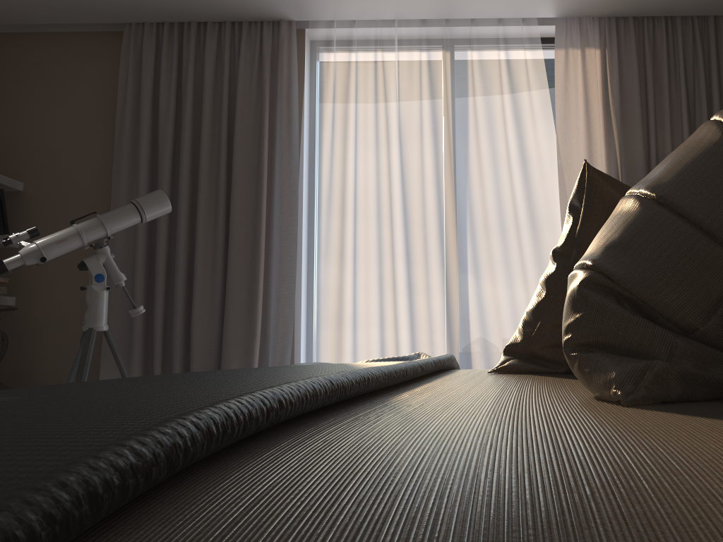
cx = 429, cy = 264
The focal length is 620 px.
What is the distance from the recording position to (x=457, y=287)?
3.36 metres

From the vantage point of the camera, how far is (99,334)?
11.3 ft

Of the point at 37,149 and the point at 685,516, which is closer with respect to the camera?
the point at 685,516

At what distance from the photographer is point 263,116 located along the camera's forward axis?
3419mm

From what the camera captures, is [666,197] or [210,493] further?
[666,197]

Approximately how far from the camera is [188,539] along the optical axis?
27 cm

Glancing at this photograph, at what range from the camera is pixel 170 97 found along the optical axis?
347cm

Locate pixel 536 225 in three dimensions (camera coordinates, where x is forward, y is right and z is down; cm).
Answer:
(344, 59, -22)

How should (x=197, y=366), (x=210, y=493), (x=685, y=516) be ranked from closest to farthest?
(x=685, y=516), (x=210, y=493), (x=197, y=366)

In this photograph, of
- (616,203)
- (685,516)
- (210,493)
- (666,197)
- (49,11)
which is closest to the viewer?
(685,516)

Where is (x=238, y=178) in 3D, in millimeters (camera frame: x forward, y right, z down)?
(3367, -1038, -470)

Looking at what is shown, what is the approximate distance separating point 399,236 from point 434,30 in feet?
3.93

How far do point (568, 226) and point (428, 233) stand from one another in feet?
7.60

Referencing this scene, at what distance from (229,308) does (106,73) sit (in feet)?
5.36

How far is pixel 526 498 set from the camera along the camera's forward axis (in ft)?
0.98

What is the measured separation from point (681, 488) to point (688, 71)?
3677 mm

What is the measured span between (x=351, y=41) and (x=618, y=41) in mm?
1537

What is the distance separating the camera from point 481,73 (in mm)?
3567

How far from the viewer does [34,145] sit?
3.57 meters

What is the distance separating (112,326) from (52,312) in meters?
0.43

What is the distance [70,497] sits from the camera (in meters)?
0.26

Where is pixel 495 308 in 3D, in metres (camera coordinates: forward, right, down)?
(3.38, 0.36, 0.24)

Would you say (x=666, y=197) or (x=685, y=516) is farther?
(x=666, y=197)
